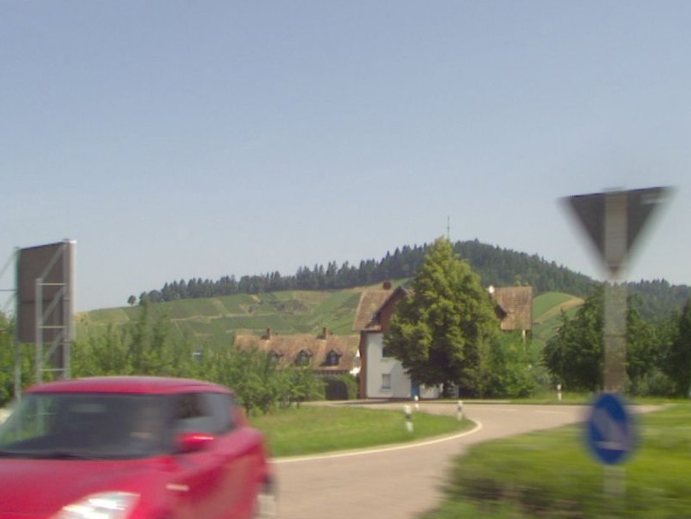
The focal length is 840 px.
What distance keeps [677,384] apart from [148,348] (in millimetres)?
66645

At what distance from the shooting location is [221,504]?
596cm

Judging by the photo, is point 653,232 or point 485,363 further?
point 485,363

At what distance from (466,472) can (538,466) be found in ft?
2.20

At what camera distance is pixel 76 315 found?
15.1 meters

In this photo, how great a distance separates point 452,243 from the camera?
7423 cm

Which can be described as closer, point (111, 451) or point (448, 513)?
point (111, 451)

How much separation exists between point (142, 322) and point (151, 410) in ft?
72.1

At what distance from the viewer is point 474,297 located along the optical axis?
231ft

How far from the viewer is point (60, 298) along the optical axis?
15255 mm

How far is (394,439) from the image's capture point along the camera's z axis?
74.9 feet

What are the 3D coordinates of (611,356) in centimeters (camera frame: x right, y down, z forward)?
(1869, 676, 6098)

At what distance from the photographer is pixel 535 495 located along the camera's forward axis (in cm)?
733

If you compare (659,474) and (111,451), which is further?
(659,474)

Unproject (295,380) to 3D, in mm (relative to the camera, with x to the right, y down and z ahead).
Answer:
(-3011, 7029, 50106)

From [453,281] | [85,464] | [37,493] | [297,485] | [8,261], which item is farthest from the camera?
[453,281]

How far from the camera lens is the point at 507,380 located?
64.3 meters

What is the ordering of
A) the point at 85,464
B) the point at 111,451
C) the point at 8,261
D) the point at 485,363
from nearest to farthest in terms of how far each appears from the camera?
the point at 85,464, the point at 111,451, the point at 8,261, the point at 485,363

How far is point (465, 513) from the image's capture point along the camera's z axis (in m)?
6.75

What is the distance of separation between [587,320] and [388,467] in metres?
53.5

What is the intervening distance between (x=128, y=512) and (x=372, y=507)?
5.63 m

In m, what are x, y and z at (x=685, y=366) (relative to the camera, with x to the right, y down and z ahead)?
(27.05, 8.38, 69.45)

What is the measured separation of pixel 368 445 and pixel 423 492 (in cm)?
967
